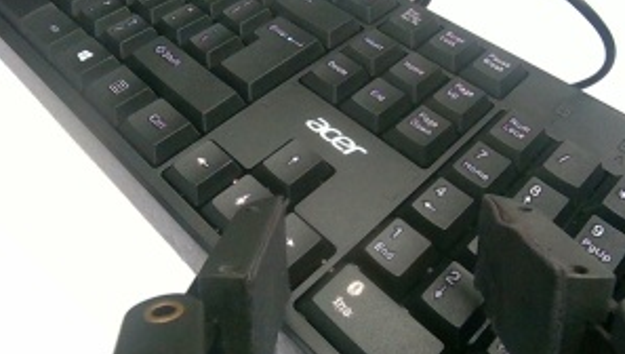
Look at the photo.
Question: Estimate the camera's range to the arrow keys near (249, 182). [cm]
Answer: 13 centimetres from the camera.

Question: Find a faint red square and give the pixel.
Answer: There isn't a faint red square in this view.

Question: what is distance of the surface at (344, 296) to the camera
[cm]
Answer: 11 centimetres, roughly.

